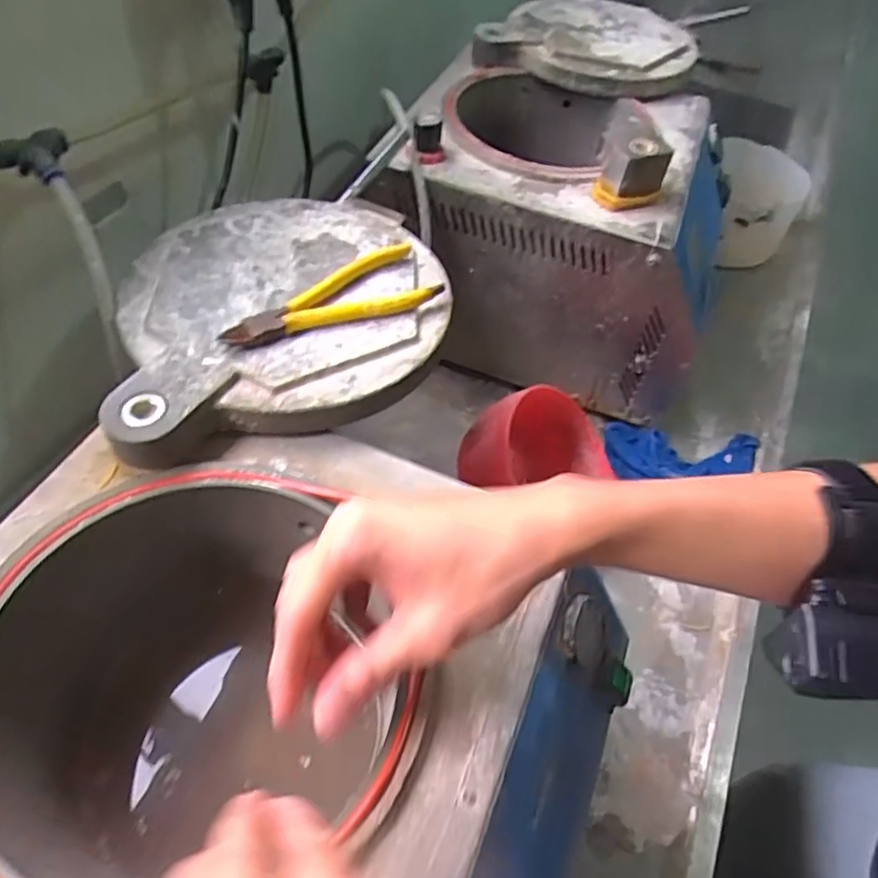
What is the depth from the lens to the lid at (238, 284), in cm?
44.7
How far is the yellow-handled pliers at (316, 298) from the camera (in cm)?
43.0
